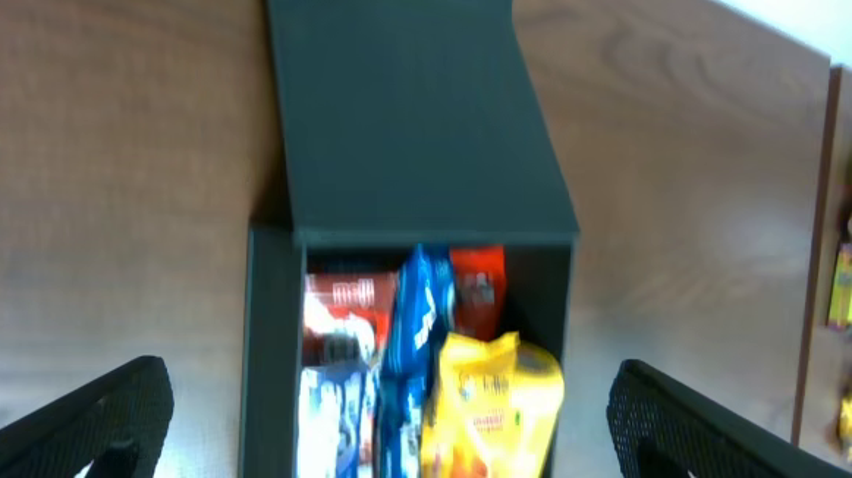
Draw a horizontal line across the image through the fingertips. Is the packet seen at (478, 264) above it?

Yes

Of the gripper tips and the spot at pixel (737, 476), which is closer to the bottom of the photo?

The spot at pixel (737, 476)

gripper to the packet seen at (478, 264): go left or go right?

Right

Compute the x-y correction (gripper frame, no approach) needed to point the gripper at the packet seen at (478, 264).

6.9cm right and 11.7cm down

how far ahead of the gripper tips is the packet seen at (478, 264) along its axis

23.2cm

